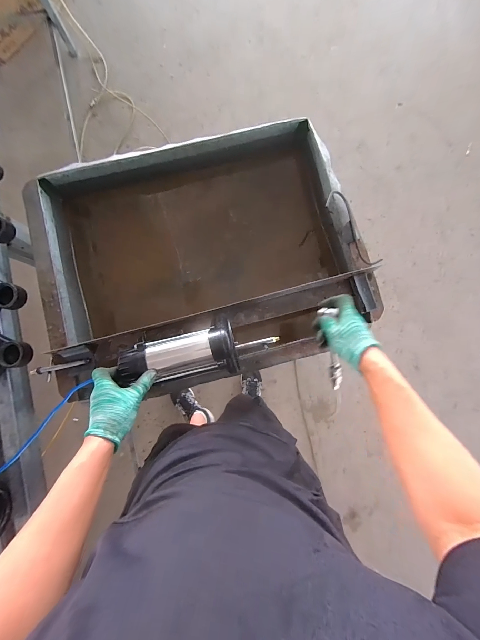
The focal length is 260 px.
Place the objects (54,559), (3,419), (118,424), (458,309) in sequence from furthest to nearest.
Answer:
(458,309) → (3,419) → (118,424) → (54,559)

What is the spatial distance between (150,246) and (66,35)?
1773 mm

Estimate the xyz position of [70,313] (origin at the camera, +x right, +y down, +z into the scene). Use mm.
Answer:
(-415, -16, 624)

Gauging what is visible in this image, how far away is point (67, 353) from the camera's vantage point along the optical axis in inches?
22.36

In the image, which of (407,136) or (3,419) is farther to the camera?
(407,136)

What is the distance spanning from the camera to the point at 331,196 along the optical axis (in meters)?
0.635

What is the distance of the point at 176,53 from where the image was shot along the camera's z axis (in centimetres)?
161.6

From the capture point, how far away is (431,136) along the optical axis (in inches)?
65.05

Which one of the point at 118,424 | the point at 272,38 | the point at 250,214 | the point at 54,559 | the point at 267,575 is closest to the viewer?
the point at 267,575

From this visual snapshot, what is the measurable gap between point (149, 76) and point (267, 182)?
4.979ft

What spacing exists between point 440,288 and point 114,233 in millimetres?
1654

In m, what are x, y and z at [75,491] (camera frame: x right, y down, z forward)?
(-0.223, 0.233, 0.346)

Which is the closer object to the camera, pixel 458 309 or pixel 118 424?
pixel 118 424

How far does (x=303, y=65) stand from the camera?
5.275ft

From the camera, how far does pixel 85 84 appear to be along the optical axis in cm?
160.0

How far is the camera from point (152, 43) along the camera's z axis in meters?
1.600

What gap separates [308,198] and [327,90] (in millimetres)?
1389

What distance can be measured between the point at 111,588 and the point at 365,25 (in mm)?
2663

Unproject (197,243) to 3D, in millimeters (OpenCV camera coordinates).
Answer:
(-130, -233, 775)

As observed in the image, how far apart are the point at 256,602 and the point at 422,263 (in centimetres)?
173.3

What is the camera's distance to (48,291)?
600mm

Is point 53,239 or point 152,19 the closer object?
point 53,239

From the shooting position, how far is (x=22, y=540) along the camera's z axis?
31.0 cm
